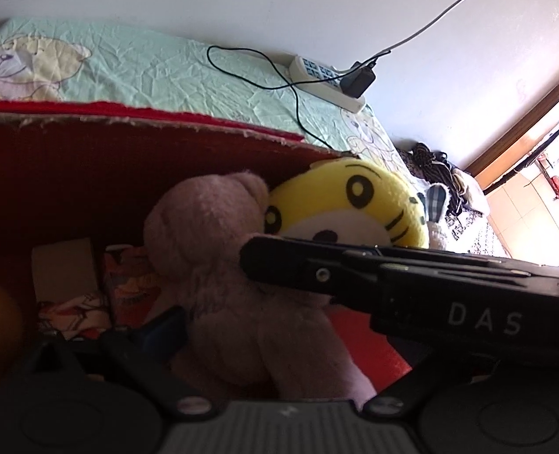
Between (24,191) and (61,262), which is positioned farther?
(61,262)

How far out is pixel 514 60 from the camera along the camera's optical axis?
30.72 inches

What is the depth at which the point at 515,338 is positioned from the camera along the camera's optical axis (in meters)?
0.061

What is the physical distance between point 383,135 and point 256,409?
0.689 metres

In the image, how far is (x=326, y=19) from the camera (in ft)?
1.796

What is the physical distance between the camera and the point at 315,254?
114 mm

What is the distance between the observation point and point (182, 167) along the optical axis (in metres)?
0.180

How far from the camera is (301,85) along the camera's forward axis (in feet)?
1.910

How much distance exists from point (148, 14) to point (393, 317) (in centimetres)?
56.7

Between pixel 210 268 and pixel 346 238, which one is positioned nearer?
pixel 210 268

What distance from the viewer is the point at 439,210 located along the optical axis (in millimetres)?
361

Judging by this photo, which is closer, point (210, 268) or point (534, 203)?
point (210, 268)

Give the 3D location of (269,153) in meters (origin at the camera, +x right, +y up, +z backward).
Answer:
(-0.006, 0.046, -0.199)

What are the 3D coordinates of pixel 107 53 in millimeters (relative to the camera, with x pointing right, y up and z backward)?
(-240, 240, -360)

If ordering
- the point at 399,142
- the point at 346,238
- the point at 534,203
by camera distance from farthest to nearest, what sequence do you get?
the point at 534,203
the point at 399,142
the point at 346,238

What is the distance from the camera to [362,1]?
525 mm

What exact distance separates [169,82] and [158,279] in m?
0.314

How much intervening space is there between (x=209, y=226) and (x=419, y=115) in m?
0.980

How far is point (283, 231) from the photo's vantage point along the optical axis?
6.92 inches

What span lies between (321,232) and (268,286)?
0.169ft

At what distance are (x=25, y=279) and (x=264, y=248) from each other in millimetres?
158

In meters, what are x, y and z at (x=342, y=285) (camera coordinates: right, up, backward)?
(0.020, -0.019, -0.104)

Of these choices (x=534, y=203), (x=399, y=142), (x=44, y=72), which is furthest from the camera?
(x=534, y=203)
